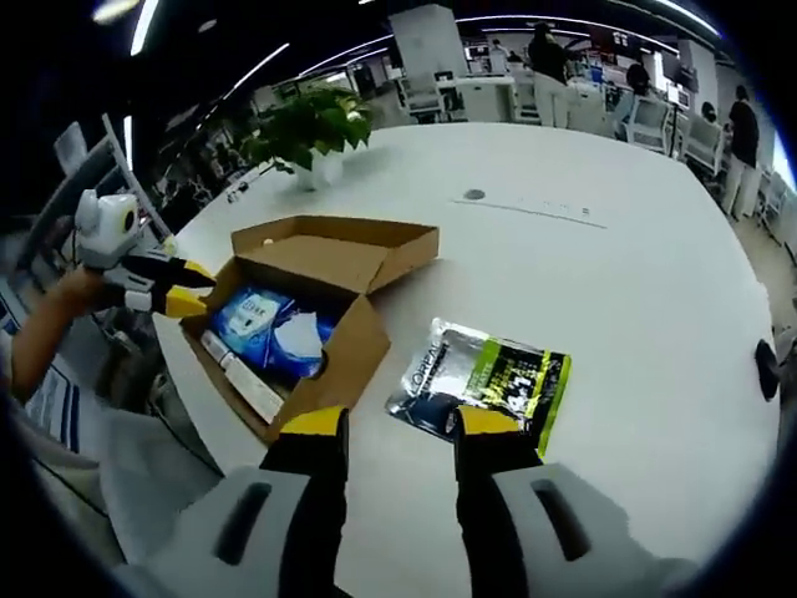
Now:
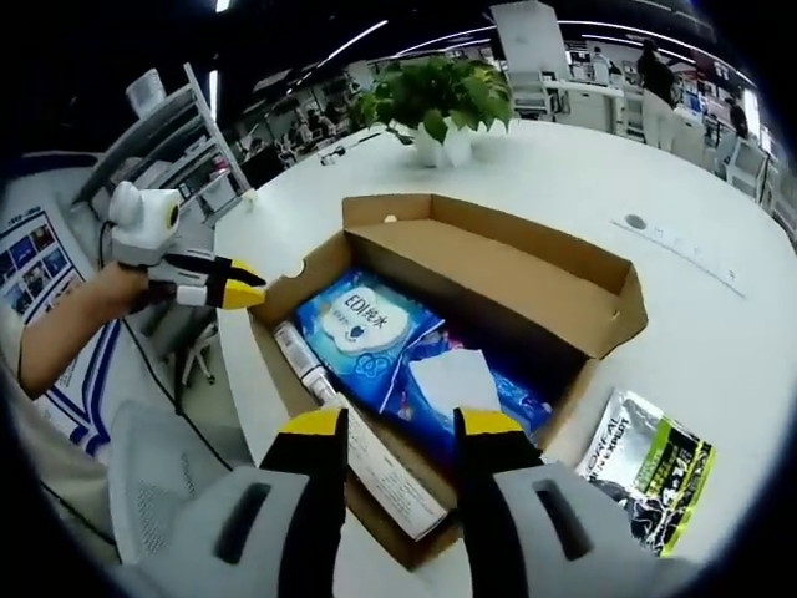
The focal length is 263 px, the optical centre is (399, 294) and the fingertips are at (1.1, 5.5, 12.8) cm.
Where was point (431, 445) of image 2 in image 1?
[284, 373]
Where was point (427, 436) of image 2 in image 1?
[282, 368]
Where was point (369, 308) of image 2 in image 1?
[256, 306]
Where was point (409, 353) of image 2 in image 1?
[275, 325]
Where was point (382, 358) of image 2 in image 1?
[264, 334]
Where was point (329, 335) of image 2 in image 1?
[233, 330]
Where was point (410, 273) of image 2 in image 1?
[277, 276]
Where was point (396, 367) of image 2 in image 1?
[269, 335]
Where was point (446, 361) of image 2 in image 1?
[293, 323]
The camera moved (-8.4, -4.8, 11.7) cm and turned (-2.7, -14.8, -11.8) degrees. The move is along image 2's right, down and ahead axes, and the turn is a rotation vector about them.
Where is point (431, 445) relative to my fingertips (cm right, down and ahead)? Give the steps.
Match in image 1: (284, 373)
Lens distortion: too large to triangulate
Estimated depth ≈ 15.3 cm
Right of the camera ≈ 2.1 cm
Down from the camera ≈ 10.0 cm
Offset = (right, down, depth) - fingertips = (2.1, 10.0, 15.3) - (1.1, 5.5, 12.8) = (1.0, 4.5, 2.5) cm
Between the fingers? no
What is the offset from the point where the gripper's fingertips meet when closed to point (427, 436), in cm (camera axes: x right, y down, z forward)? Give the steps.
Match in image 1: (282, 368)
Lens distortion: too large to triangulate
Estimated depth ≈ 15.4 cm
Right of the camera ≈ 1.8 cm
Down from the camera ≈ 9.4 cm
Offset = (right, down, depth) - fingertips = (1.8, 9.4, 15.4) - (1.1, 5.5, 12.8) = (0.7, 3.9, 2.6) cm
Between the fingers? no
